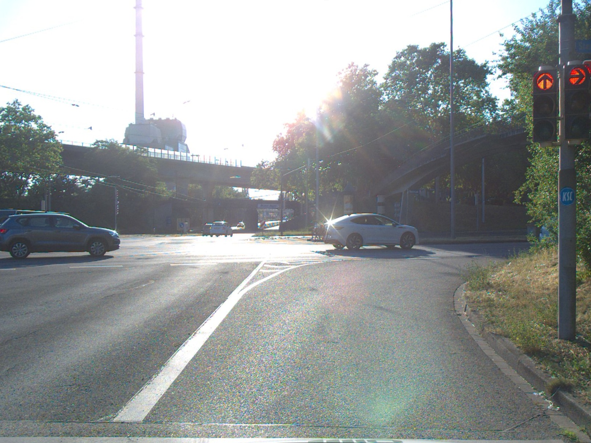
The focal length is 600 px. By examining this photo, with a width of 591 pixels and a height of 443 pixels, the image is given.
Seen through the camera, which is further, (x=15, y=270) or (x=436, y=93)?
(x=436, y=93)

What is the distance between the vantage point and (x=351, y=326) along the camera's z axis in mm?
8388

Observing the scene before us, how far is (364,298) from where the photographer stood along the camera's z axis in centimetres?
1141

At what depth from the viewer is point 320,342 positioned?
24.0 feet

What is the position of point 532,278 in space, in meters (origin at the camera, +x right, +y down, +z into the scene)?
(4.91, 1.12, 12.17)

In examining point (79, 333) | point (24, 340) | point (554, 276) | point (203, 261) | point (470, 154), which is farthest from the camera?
point (470, 154)

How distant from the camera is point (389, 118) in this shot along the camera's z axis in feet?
252

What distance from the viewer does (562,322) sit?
7.04 meters

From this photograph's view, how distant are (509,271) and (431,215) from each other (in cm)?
6099

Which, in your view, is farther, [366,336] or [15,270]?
[15,270]

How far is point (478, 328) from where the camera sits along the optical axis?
8228 millimetres

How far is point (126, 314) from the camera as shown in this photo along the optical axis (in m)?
9.53

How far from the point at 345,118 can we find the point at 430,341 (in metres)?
71.8

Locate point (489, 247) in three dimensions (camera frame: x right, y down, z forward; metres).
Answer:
(9.44, 1.21, 28.60)

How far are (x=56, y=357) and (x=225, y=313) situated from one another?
3.13m

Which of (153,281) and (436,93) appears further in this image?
(436,93)

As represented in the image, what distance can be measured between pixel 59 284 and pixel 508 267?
35.9 ft

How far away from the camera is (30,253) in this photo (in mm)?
22378

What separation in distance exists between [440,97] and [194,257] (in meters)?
56.6

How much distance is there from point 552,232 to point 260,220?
152 ft

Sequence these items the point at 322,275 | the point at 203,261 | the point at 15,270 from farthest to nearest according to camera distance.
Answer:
the point at 203,261, the point at 15,270, the point at 322,275

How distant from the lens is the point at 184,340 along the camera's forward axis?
24.4 ft

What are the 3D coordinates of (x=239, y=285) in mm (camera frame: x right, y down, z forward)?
(-1273, 1376, 13584)
